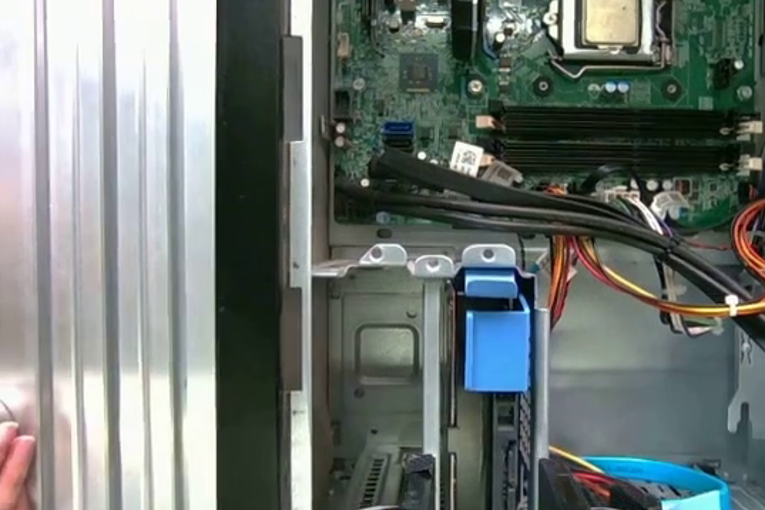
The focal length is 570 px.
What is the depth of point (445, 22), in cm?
32.1
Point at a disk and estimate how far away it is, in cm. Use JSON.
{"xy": [496, 348], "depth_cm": 18.4}
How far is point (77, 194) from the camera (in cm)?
33.3
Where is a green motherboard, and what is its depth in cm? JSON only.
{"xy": [426, 61], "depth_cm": 32.1}
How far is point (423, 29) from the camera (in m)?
0.32
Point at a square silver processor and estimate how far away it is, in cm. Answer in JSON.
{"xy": [616, 16], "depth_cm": 31.9}
